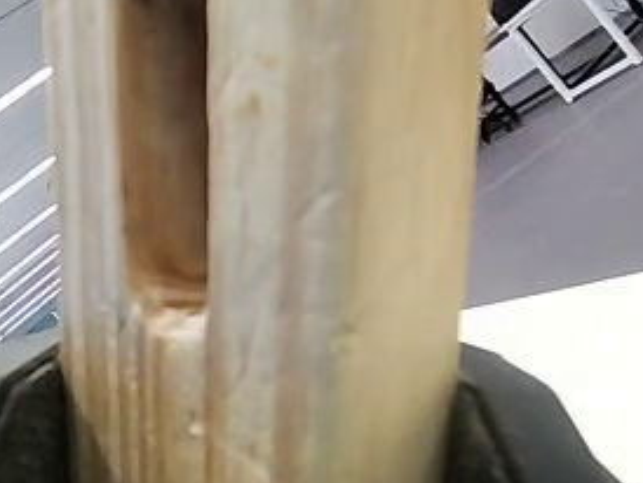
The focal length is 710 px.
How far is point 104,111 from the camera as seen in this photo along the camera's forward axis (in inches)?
2.73

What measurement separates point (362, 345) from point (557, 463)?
21 mm

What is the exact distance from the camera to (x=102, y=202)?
2.76 inches

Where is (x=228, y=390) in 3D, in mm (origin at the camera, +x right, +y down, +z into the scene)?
(-8, 14, 64)

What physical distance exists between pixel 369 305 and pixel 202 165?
0.023 meters

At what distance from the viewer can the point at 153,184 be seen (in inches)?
2.76

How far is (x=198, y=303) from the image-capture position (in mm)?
70

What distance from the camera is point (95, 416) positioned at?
0.239ft

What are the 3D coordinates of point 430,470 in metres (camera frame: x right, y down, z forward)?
(0.011, 0.023, 0.072)

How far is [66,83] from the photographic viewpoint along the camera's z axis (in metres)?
0.071

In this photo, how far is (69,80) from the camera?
71 mm

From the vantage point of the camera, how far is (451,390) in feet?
0.239

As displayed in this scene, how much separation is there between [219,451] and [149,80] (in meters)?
0.036

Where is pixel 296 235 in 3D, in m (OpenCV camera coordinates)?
(-0.002, 0.000, 0.061)

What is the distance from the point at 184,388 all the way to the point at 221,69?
29 millimetres

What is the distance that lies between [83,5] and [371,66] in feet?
0.098

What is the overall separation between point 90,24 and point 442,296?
0.141ft

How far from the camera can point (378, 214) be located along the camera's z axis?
0.063 m
